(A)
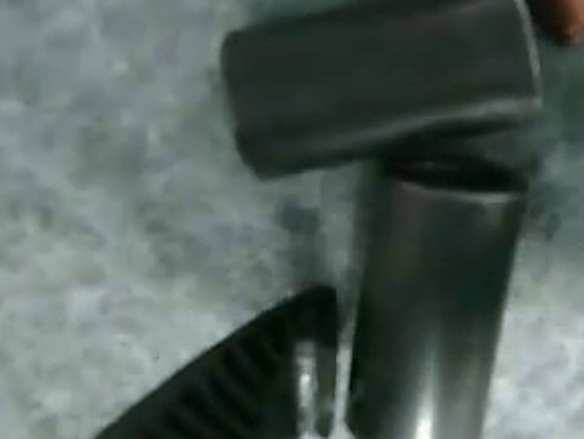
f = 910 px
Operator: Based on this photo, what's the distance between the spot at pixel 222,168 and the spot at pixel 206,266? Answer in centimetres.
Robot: 1.3 cm.
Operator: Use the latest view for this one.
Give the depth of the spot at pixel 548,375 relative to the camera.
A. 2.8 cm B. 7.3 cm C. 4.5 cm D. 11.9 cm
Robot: D
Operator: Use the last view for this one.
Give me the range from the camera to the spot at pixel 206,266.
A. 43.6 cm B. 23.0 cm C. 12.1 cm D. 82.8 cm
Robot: C
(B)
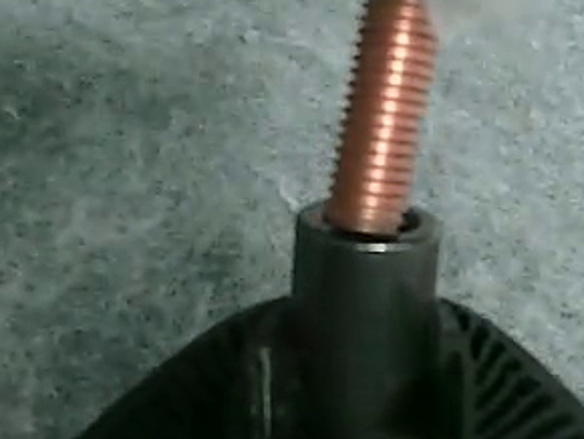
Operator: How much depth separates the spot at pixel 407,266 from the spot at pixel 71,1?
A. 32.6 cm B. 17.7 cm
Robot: B
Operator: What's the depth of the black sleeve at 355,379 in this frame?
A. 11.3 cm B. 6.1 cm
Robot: A
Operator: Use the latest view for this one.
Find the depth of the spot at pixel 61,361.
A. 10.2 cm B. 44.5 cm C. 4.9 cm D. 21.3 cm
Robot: D
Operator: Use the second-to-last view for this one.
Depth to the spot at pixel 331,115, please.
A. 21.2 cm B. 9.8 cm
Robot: B
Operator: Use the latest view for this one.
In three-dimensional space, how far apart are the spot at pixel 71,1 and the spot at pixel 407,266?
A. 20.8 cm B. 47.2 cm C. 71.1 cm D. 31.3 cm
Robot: A
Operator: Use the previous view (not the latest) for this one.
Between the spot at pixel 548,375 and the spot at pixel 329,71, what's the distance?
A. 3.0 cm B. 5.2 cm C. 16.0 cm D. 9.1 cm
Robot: B
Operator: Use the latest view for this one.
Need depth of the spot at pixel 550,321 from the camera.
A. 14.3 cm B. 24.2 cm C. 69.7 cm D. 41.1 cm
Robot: B
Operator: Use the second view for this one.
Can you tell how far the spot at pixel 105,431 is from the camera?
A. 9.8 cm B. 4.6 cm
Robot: A
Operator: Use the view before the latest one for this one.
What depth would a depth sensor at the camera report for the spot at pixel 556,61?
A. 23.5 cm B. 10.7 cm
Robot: B
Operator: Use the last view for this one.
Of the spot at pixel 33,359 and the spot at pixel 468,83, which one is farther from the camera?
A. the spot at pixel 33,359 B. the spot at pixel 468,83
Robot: B
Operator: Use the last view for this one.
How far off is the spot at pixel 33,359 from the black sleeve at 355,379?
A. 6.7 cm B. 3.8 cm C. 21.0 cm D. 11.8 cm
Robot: D
